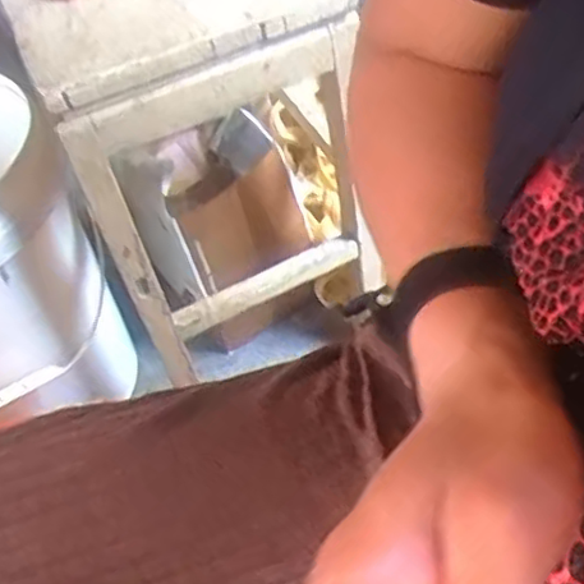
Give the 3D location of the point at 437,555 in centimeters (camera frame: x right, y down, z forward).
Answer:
(3.5, 6.3, 18.5)

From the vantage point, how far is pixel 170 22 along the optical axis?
1.995ft

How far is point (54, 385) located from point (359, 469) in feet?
1.527

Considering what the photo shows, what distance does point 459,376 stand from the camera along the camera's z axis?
0.741 feet

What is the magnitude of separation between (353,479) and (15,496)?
15.2 cm

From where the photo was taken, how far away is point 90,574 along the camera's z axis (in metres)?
0.357

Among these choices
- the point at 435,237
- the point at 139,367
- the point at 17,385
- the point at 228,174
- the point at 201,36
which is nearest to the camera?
the point at 435,237

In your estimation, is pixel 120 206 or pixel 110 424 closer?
pixel 110 424

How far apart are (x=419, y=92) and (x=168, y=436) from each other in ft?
0.634

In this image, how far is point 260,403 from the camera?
15.50 inches

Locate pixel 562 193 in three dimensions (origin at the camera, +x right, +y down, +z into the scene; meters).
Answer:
(0.076, -0.028, 0.215)

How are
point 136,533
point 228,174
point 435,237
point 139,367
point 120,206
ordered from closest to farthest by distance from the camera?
1. point 435,237
2. point 136,533
3. point 120,206
4. point 139,367
5. point 228,174

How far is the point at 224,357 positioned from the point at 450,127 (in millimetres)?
689

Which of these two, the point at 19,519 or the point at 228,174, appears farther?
the point at 228,174

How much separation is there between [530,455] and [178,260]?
32.03 inches

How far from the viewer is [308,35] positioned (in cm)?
63.1

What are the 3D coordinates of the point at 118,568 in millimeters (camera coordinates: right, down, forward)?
(-77, 123, 358)

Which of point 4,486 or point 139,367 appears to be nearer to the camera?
point 4,486

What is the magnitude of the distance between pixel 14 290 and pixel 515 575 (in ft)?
2.064

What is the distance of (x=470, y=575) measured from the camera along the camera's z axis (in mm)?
177

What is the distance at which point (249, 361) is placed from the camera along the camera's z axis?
0.970 meters

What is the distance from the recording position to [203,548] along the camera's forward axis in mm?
361

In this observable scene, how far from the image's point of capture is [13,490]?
0.367 metres
